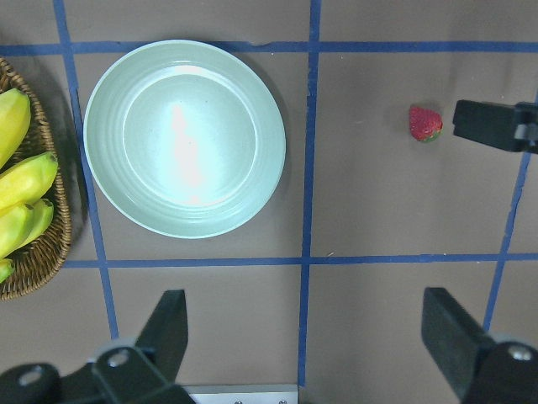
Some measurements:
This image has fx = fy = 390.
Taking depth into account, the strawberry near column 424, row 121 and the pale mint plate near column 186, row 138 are 24 cm apart.
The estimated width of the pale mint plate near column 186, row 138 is 20 cm.
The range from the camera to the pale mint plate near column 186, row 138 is 40 cm.
